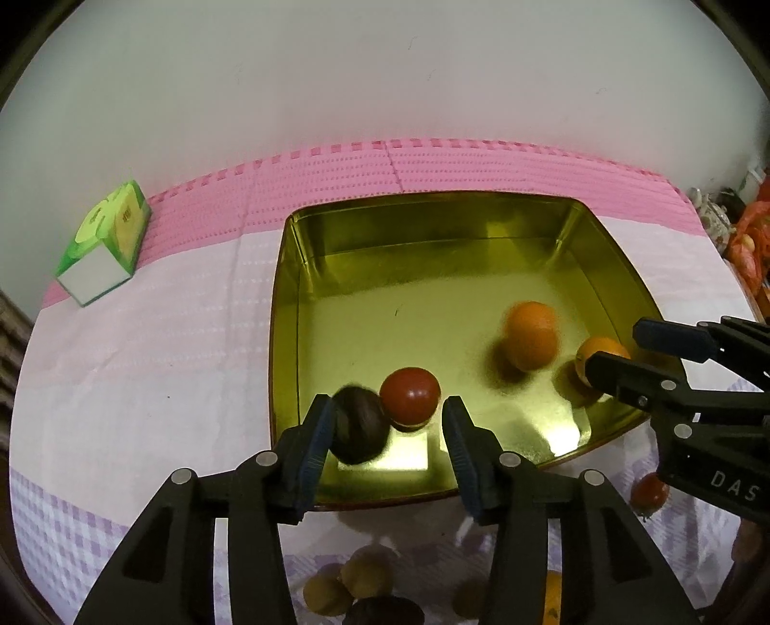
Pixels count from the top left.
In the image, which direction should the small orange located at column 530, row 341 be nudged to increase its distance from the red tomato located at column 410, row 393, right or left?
right
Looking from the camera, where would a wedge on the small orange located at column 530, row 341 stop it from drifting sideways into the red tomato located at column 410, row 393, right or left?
left
